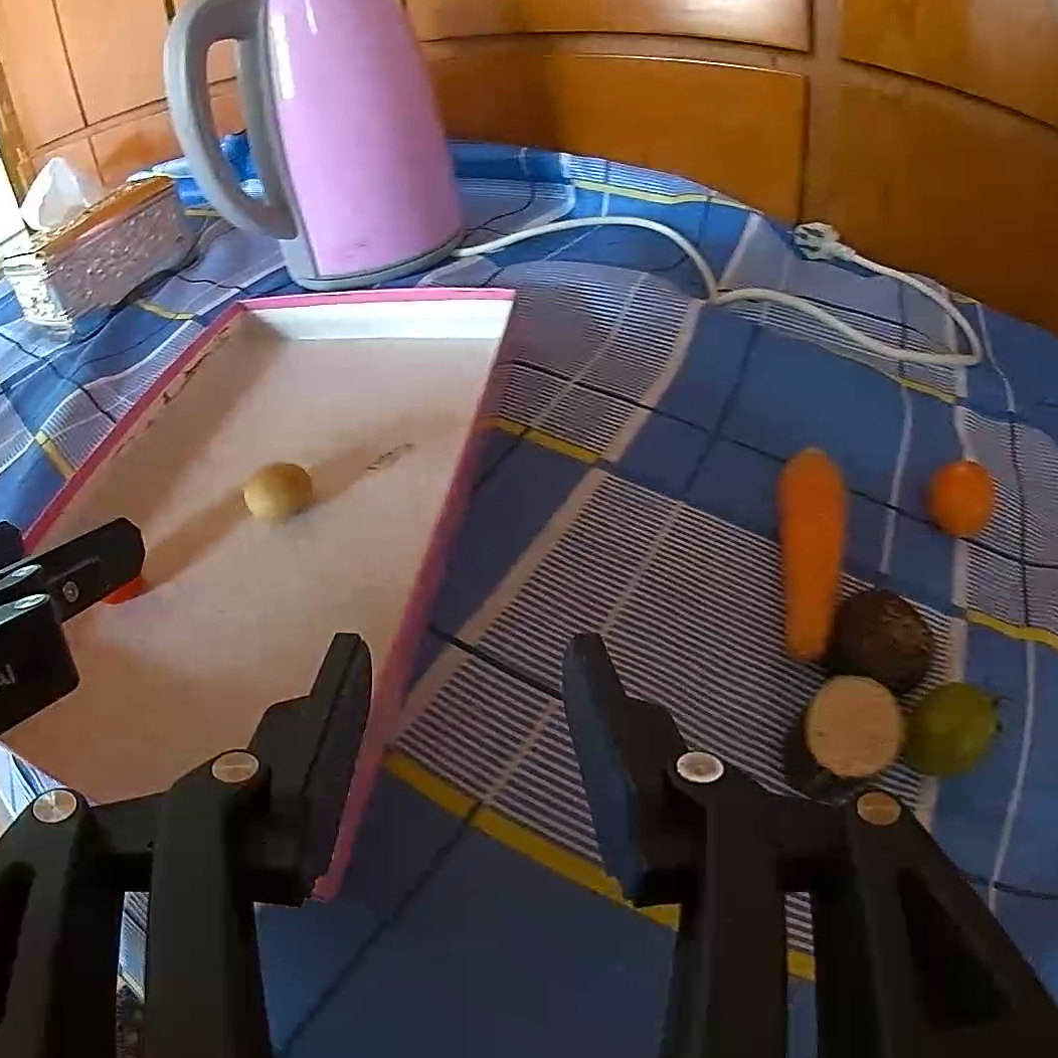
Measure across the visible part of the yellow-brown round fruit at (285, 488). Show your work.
True size ≈ 3.0 cm
Endpoints: (246, 502), (310, 480)
Size in pixels = sqrt((310 - 246)^2 + (502 - 480)^2) = 68 px
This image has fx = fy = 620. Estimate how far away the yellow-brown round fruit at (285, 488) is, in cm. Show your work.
Distance = focal length * true size / size in pixels = 620 * 3.0 / 68 = 27.4 cm
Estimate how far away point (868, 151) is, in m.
0.344
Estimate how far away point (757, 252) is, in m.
0.386
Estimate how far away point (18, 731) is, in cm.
18.9
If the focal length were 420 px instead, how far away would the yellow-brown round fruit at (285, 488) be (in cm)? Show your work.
Distance = focal length * true size / size in pixels = 420 * 3.0 / 68 = 18.5 cm
